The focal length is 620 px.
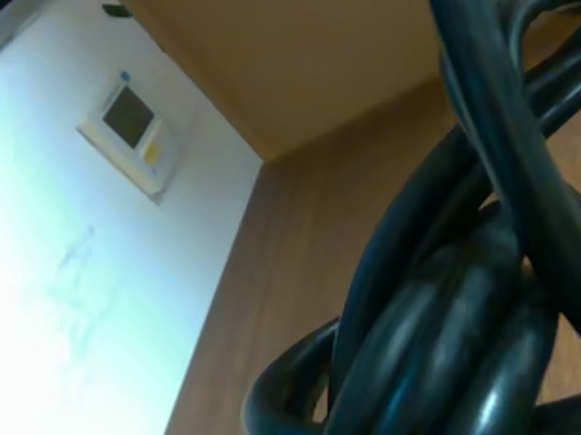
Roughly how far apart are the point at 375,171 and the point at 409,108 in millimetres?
120

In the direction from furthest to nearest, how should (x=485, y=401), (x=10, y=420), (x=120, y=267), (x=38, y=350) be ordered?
(x=120, y=267)
(x=38, y=350)
(x=10, y=420)
(x=485, y=401)

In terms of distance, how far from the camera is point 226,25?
34.99 inches

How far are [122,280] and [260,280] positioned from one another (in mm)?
165

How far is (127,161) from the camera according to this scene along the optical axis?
77.5cm

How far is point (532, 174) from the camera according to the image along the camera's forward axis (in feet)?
0.241

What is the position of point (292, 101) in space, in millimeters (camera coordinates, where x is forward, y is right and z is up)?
(948, 5, 174)

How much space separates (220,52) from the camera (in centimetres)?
91.9

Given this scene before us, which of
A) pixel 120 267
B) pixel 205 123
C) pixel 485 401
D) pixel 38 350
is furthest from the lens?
pixel 205 123

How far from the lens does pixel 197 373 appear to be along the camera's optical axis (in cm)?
71.8

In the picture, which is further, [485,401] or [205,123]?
[205,123]

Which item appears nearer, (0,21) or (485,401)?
(485,401)

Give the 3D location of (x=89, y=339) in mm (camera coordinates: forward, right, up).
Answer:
(650, -207, -128)

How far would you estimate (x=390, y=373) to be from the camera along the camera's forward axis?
0.233ft

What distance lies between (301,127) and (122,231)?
1.168 ft

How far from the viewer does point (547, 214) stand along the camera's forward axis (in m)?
0.073

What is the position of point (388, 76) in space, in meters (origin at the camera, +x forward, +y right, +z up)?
(0.881, 0.142, 0.199)

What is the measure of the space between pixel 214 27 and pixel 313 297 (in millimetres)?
436

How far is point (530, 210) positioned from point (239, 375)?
62.1 cm

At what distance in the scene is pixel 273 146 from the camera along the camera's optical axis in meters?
1.011

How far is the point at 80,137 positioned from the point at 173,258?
0.178m

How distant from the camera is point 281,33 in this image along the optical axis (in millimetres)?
877

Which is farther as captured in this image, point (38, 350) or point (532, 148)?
point (38, 350)
